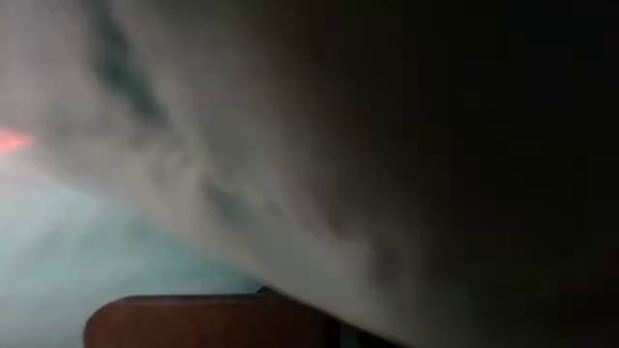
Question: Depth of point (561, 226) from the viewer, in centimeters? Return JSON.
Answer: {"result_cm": 9.7}

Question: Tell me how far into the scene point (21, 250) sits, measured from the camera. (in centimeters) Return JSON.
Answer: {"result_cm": 11.9}

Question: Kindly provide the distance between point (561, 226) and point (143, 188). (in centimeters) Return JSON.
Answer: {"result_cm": 14.4}

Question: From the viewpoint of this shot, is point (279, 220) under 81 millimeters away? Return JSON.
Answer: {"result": false}

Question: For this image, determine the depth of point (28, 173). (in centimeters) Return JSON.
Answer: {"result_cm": 12.8}

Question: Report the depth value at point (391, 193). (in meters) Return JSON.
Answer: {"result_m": 0.103}

